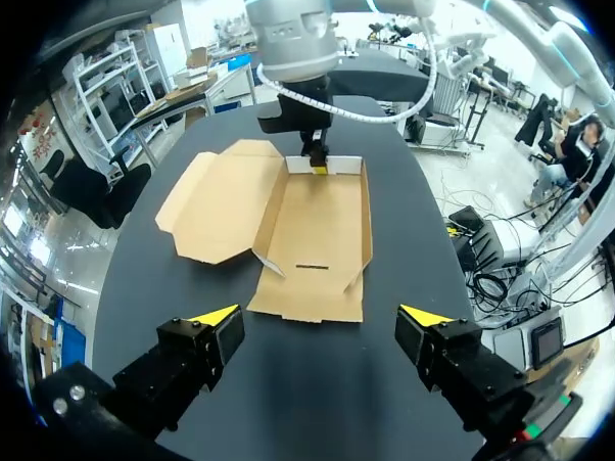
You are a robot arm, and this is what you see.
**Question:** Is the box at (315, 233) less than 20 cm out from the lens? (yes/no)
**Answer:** No

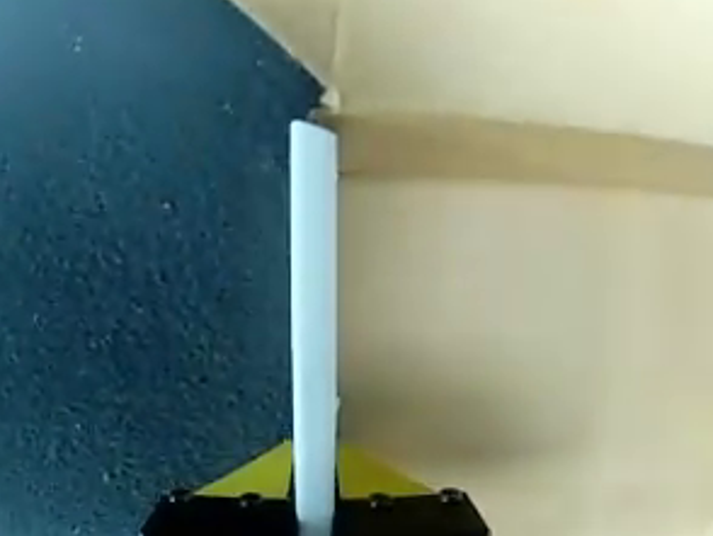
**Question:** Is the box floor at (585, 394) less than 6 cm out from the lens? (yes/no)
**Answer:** No

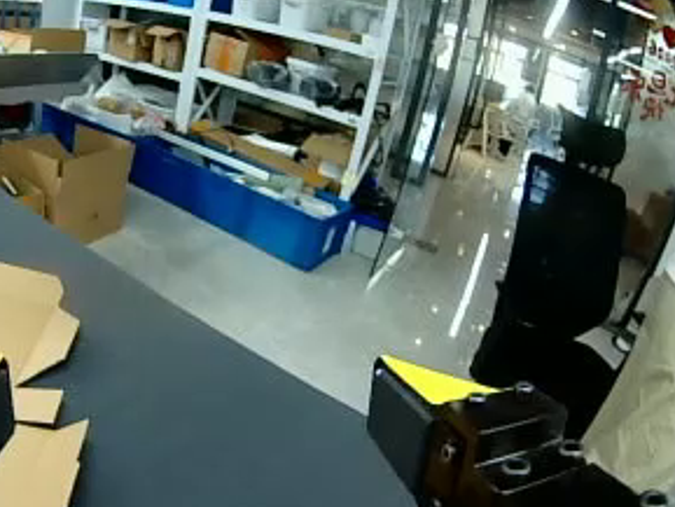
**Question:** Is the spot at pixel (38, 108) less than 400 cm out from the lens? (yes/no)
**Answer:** Yes

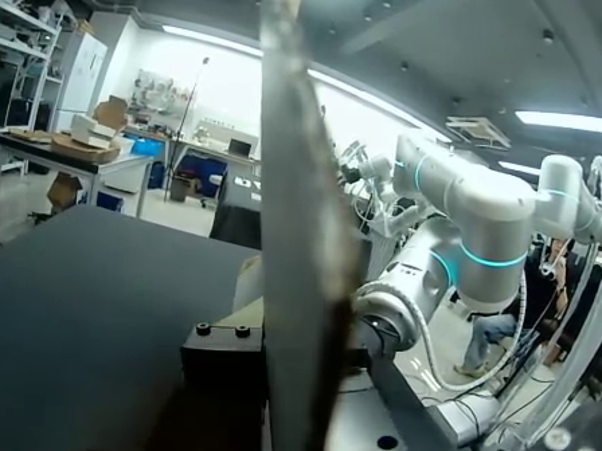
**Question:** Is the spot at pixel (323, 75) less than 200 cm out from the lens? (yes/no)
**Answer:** No

